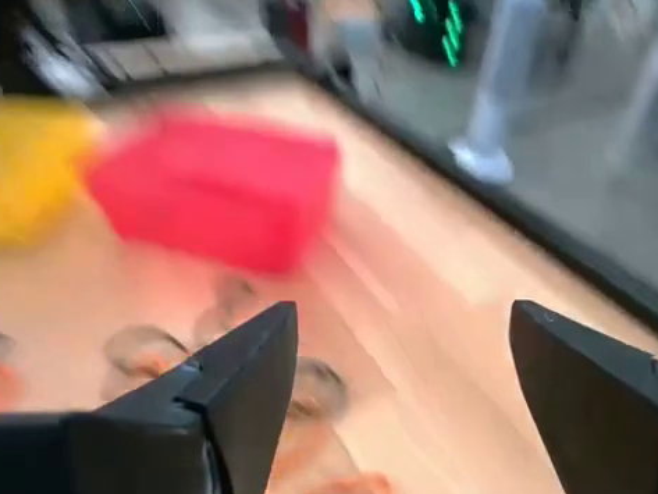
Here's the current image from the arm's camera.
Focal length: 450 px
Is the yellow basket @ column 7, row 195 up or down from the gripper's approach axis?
Down.
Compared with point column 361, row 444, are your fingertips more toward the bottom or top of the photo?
Top.
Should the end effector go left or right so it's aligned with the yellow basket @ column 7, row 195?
Left!
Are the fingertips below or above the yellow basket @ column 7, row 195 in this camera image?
Below.
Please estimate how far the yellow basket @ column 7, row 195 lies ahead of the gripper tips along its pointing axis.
Approximately 9.4 inches.
